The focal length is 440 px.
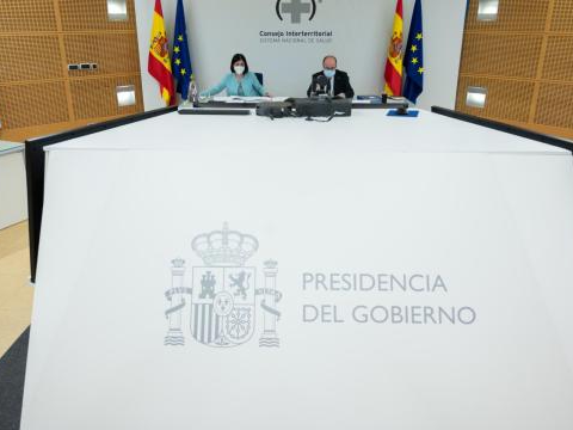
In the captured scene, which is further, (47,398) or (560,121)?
(560,121)

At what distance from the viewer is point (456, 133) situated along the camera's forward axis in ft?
4.38

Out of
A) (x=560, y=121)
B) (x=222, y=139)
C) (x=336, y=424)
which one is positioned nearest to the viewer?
(x=336, y=424)

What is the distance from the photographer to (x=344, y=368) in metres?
0.93

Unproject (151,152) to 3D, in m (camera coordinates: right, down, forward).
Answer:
(-0.34, -0.16, 1.08)

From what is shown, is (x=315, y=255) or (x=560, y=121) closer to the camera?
(x=315, y=255)

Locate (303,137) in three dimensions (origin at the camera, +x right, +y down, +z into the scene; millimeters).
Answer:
(50, -225, 1277)

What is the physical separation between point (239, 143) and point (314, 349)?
565mm

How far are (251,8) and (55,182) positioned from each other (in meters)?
5.29

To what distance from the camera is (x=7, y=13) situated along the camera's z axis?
5.27 metres

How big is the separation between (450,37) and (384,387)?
5.85 metres

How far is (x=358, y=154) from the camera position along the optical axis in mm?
1095

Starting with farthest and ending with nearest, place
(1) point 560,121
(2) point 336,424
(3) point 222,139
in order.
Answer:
(1) point 560,121 > (3) point 222,139 > (2) point 336,424

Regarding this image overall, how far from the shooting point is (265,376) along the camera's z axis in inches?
36.5

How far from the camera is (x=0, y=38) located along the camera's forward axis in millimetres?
5273

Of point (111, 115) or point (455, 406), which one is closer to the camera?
point (455, 406)

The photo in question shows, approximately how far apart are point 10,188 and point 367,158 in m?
3.67

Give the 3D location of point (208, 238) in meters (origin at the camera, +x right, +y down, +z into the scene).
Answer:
(-0.18, 0.05, 1.01)

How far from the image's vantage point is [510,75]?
19.0 feet

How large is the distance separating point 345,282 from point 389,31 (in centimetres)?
559

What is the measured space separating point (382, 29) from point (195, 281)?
18.5ft

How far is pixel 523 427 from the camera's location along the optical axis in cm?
91

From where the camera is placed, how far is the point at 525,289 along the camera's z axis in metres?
0.98
